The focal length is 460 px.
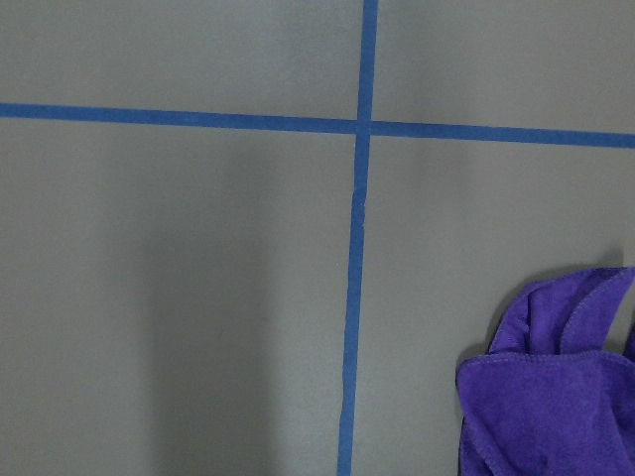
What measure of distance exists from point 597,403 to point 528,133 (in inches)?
7.47

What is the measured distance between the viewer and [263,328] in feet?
1.07

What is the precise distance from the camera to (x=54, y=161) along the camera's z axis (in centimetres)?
32.4

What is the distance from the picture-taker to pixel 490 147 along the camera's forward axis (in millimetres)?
321

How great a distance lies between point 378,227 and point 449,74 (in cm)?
11.7

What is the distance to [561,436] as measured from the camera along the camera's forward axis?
12.10 inches

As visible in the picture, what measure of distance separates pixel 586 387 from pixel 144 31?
38.7 cm

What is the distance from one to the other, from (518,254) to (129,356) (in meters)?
0.29

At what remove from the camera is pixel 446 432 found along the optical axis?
33.1 centimetres

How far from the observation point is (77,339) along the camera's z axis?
328 mm

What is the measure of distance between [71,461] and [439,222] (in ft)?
1.04

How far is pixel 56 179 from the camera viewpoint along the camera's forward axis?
32.4cm

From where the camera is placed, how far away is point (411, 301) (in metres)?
0.33

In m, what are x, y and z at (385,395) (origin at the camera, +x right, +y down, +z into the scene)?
(0.048, 0.114, 0.328)

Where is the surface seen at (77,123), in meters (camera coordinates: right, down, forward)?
(-0.170, -0.080, 0.323)

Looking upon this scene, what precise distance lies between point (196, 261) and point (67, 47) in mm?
175

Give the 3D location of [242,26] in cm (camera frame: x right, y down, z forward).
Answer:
(-5.3, -14.7, 32.0)

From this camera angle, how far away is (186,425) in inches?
12.98
